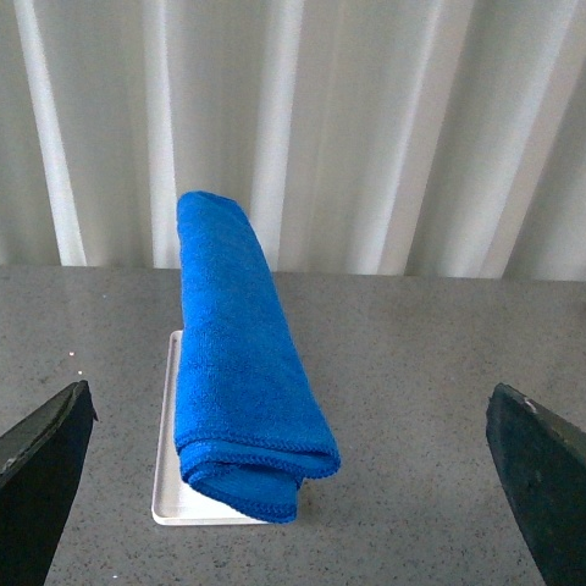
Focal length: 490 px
Depth-wise, along the approach, the bright blue microfibre towel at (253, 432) lies in front of the fingers by 4.9 in.
The planar move that aligns the end effector with the bright blue microfibre towel is 0.0 in to the left and 5.3 in down.
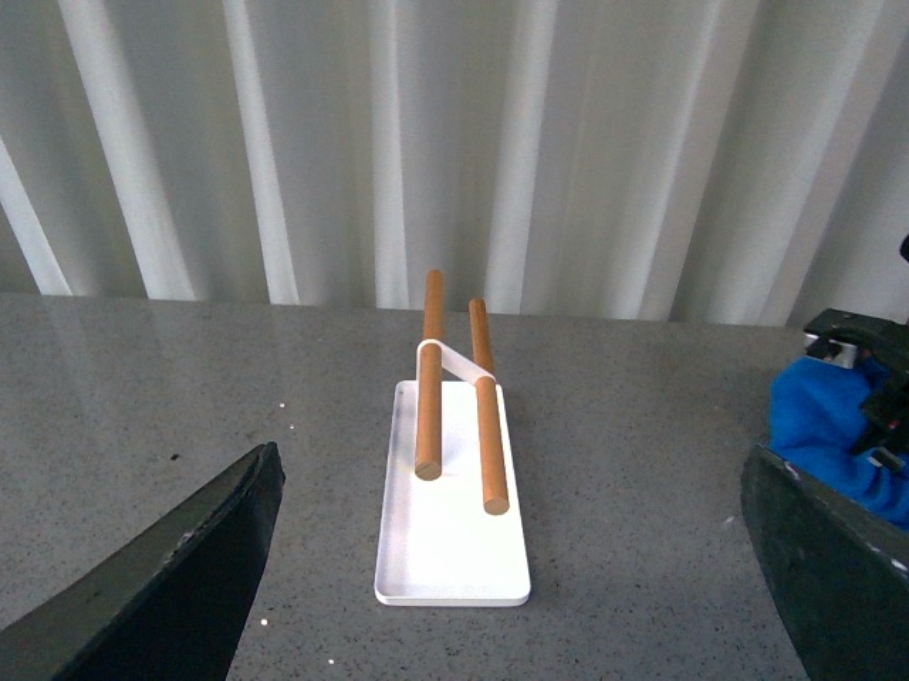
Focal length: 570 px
Depth-wise, along the approach, the bright blue microfibre towel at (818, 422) lies in front of the fingers by 10.0 in.
